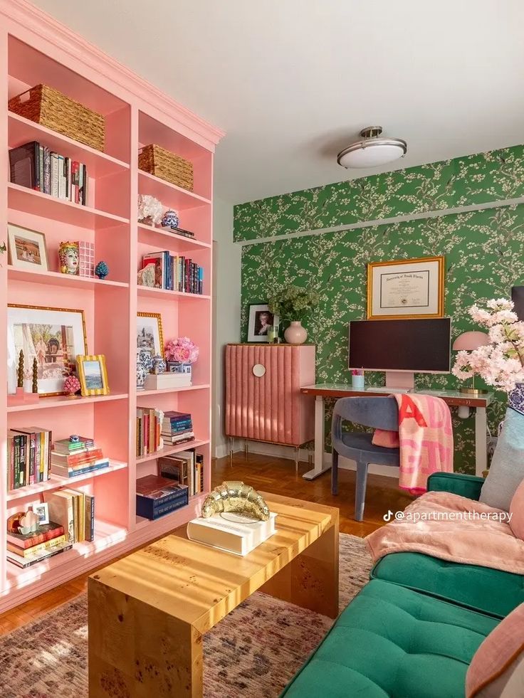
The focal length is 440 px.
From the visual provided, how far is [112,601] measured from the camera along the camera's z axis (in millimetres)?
1212

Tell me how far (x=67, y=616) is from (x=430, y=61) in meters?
3.12

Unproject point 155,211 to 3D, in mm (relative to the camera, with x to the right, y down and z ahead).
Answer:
(-666, -860, 2756)

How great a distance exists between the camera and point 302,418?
398cm

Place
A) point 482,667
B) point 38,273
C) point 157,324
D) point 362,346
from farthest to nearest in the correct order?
point 362,346 → point 157,324 → point 38,273 → point 482,667

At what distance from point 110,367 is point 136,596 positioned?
1.58 metres

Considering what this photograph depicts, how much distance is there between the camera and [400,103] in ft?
8.81

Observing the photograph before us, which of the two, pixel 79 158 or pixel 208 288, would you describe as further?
pixel 208 288

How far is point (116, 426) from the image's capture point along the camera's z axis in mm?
2516

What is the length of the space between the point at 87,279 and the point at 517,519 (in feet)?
7.09

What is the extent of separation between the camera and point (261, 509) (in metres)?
1.57

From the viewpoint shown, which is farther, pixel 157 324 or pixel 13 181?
pixel 157 324

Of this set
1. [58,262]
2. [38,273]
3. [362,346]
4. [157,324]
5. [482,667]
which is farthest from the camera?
[362,346]

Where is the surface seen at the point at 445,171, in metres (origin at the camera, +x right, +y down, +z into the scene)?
(1.46, -1.41, 3.51)

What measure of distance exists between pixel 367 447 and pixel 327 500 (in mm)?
612

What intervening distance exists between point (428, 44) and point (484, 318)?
145cm

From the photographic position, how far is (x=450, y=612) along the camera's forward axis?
3.87ft

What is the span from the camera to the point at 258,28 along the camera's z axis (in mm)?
2041

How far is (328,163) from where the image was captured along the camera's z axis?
354 centimetres

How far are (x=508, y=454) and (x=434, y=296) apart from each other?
213cm

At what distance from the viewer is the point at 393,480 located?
12.3 ft

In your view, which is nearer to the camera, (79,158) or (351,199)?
(79,158)

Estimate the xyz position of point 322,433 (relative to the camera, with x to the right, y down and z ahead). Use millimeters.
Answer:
(520, 733, 3809)
